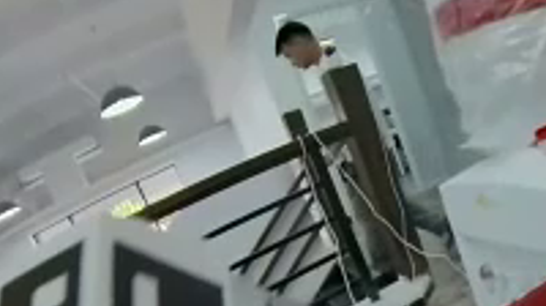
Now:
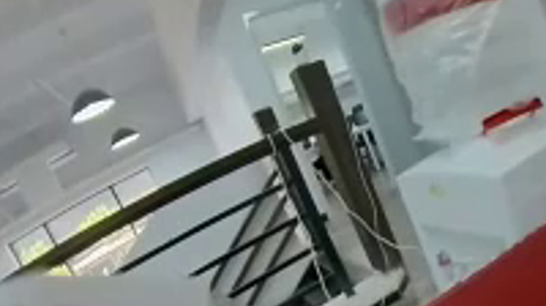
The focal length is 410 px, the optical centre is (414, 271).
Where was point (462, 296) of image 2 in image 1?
out of view
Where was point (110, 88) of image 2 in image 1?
[139, 85]
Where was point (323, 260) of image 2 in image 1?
[349, 264]
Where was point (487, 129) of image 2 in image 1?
[539, 140]
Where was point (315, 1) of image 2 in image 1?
[345, 5]
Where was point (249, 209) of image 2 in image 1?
[275, 211]
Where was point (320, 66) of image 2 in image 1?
[353, 70]
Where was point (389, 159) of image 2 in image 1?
[415, 166]
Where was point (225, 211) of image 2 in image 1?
[251, 213]
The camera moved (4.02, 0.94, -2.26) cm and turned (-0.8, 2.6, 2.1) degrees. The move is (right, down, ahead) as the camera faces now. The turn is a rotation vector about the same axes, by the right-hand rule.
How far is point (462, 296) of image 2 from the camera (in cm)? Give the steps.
In image 1: out of view, so can't triangulate
Depth by eye ≈ 46.1 cm
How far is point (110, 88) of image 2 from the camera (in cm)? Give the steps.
In image 1: (139, 85)
Lens distortion: too large to triangulate
Depth by eye ≈ 413.0 cm
